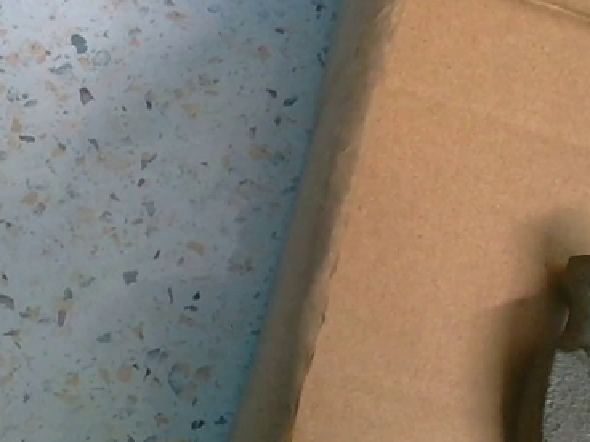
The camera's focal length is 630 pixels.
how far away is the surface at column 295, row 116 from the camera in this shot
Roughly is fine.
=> about 141 millimeters
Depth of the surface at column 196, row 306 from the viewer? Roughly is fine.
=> about 129 millimeters
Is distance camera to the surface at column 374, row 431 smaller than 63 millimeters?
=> no
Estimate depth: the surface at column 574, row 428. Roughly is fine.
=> about 127 millimeters
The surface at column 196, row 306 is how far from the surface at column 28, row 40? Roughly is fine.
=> about 68 millimeters
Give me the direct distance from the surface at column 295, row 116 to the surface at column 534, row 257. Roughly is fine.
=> about 62 millimeters
